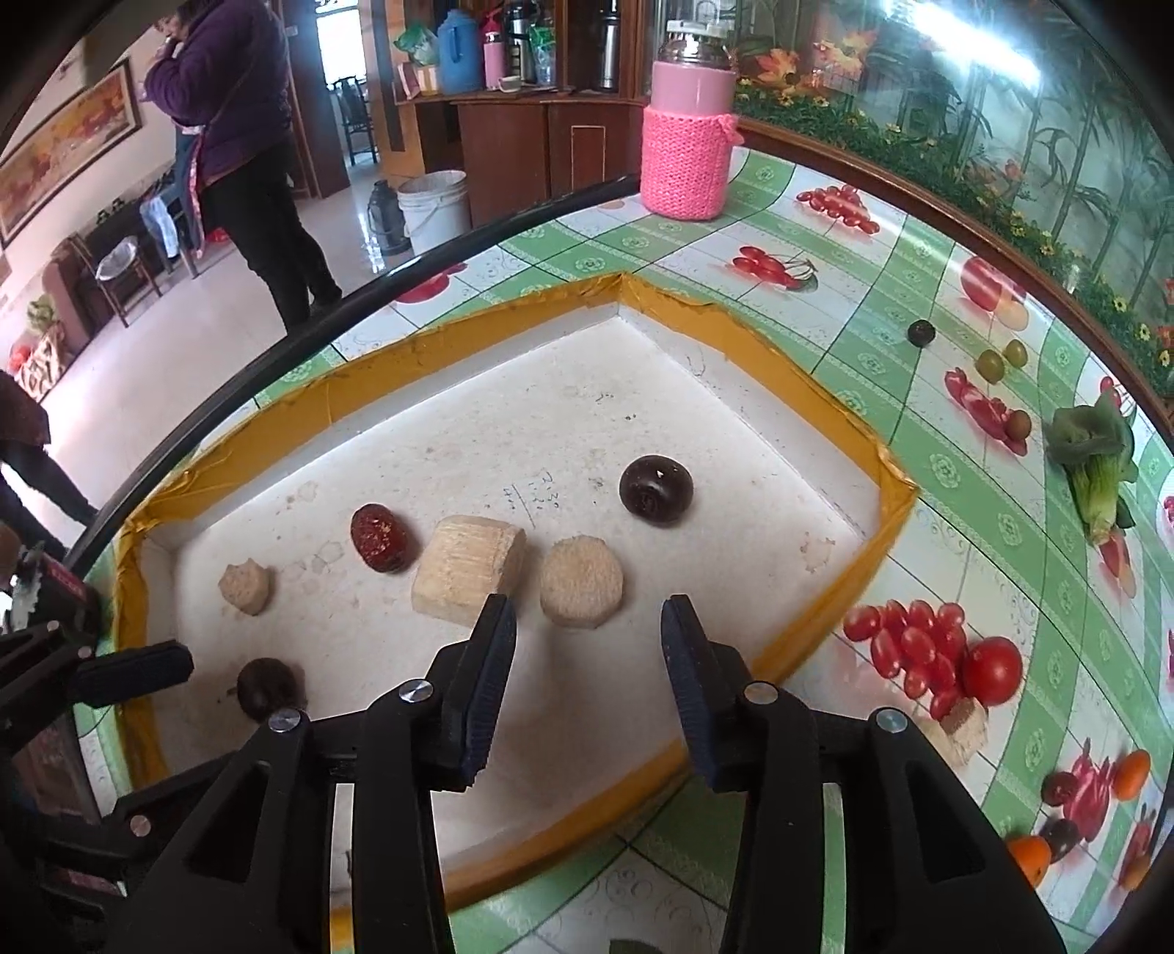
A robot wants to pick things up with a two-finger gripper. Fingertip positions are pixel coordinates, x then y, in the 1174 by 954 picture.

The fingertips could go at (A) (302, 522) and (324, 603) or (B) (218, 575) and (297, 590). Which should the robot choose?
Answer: B

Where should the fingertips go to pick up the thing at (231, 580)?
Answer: [[231, 633], [276, 547]]

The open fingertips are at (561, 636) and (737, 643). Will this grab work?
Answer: No

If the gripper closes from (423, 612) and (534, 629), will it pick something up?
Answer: No

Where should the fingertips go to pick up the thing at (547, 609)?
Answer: [[510, 589], [650, 590]]

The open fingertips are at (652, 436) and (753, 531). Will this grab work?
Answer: No

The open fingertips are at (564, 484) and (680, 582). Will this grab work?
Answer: No

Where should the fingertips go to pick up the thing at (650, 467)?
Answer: [[593, 485], [713, 517]]

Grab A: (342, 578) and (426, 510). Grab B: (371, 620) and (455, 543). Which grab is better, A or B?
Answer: A

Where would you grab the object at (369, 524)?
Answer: [[342, 575], [426, 513]]

